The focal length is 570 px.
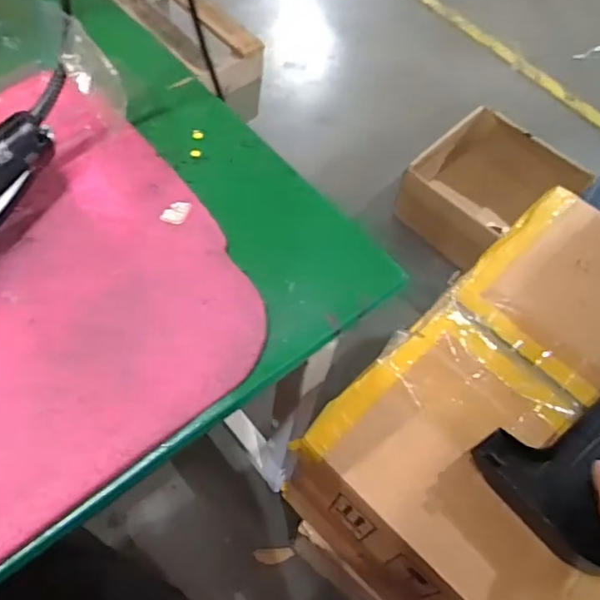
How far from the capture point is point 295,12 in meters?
2.191

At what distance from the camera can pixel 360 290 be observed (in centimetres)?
41.7

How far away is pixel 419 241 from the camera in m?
1.381

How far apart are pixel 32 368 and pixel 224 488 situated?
2.605 feet

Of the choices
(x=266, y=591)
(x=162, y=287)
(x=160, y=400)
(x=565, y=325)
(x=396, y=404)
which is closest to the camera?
(x=160, y=400)

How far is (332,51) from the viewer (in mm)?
2086

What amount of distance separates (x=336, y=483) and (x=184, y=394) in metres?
0.303

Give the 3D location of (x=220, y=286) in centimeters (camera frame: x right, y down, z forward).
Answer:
(-5.6, -0.9, 39.7)

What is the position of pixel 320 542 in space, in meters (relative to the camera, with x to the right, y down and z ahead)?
(0.028, 0.347, 0.805)

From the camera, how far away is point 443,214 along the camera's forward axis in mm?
1275

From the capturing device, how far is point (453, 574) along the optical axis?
0.556 meters

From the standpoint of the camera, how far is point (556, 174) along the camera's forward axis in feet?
4.623

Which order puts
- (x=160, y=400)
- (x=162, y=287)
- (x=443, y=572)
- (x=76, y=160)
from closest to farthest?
(x=160, y=400) → (x=162, y=287) → (x=76, y=160) → (x=443, y=572)

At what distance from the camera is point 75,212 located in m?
0.421

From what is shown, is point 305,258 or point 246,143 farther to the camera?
point 246,143

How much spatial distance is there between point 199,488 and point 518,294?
27.06 inches

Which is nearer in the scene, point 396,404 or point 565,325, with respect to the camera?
point 396,404

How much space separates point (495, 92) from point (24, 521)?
178.8 centimetres

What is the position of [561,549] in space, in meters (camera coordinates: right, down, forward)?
(0.255, 0.246, 0.571)

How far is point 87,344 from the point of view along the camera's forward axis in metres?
0.368

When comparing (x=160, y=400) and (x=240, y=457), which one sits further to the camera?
(x=240, y=457)

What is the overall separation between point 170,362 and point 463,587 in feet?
1.255

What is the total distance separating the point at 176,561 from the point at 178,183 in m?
0.871
